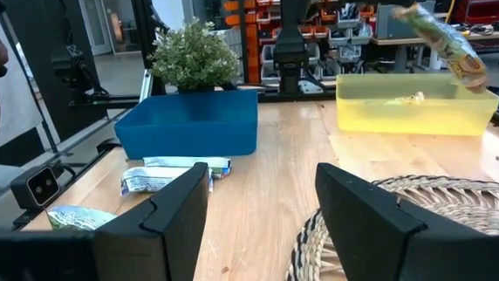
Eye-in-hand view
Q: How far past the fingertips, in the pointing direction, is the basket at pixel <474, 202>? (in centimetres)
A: 17.1
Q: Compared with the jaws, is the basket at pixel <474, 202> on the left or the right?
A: right
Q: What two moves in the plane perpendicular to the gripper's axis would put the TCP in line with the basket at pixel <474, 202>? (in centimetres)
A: right by 26.1 and down by 13.9
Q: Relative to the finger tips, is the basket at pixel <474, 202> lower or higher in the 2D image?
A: lower
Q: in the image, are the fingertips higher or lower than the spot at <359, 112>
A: lower
